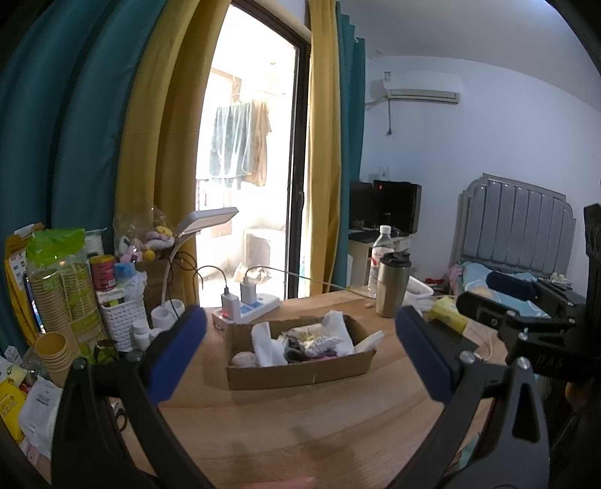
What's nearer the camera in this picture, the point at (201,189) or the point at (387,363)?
The point at (387,363).
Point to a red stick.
I don't see the red stick anywhere in the frame.
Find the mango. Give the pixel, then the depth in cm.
I can't spot any mango.
